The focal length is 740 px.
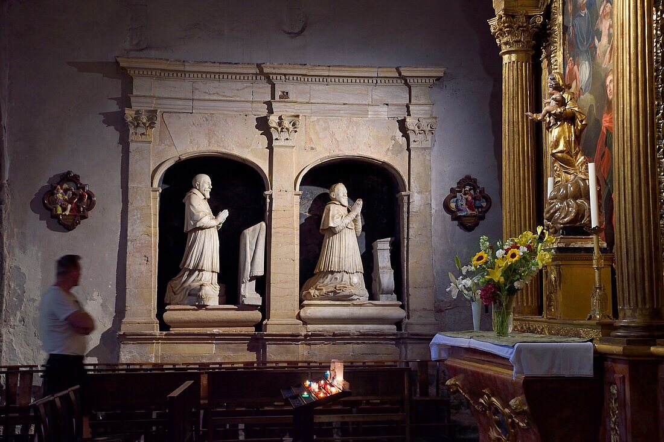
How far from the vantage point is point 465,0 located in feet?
34.1

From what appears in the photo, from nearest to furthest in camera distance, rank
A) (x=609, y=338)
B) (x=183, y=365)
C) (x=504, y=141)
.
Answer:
(x=609, y=338) → (x=504, y=141) → (x=183, y=365)

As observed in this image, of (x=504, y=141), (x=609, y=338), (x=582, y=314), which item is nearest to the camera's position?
(x=609, y=338)

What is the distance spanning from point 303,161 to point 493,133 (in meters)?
2.64

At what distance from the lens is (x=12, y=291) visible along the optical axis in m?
9.34

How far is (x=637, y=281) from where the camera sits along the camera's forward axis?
4.49 meters

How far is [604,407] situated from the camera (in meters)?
4.36

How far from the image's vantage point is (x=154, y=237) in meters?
9.55

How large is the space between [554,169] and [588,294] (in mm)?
1254

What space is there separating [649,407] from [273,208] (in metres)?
6.22

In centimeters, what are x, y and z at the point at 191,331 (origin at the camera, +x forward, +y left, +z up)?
(938, 177, -139)

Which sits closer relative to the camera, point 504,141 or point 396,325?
point 504,141

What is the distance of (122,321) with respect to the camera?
9328 millimetres

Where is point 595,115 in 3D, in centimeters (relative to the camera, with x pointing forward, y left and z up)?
(600, -212, 85)

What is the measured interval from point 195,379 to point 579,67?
169 inches

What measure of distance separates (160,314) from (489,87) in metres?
5.44

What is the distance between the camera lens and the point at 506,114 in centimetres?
680

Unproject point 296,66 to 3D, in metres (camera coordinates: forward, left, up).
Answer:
(9.86, 0.48, 2.05)

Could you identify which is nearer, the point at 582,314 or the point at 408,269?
the point at 582,314

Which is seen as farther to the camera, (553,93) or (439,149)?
(439,149)

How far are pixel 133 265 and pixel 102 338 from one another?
39.1 inches

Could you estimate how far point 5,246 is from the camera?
368 inches

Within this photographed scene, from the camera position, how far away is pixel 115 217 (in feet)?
31.4
